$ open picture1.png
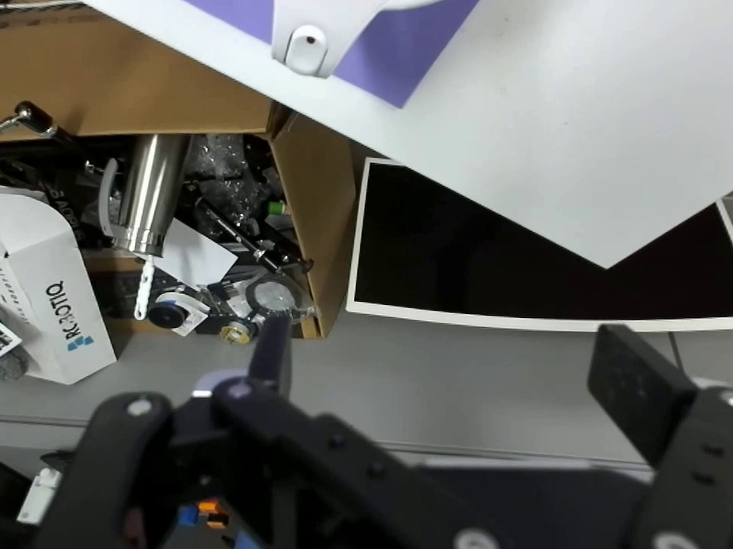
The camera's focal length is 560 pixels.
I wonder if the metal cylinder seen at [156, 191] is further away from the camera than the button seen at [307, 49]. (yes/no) Yes
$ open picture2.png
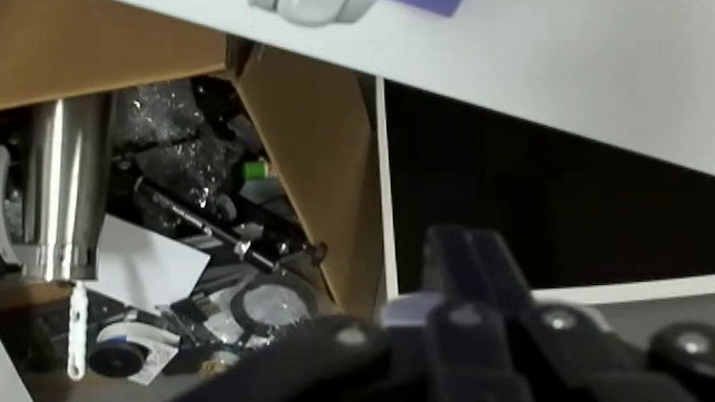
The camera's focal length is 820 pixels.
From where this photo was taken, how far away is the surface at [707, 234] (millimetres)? 1008 mm
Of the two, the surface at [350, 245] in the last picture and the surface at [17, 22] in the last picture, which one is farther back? The surface at [350, 245] in the last picture
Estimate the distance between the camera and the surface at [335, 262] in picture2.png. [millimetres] 1017 mm
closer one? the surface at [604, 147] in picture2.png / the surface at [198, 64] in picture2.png The surface at [198, 64] in picture2.png
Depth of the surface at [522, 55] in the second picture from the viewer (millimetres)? 437 mm
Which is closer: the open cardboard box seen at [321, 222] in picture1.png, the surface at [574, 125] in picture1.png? The surface at [574, 125] in picture1.png
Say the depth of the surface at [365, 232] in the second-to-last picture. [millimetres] 1182 mm
